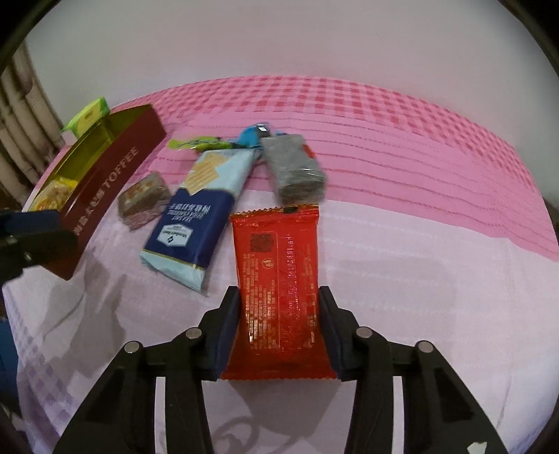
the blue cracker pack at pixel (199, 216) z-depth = 13.7 cm.
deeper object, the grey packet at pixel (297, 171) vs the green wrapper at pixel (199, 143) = The green wrapper.
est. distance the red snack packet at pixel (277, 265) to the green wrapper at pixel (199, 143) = 14.0 cm.
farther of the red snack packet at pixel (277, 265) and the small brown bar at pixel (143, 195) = The small brown bar.
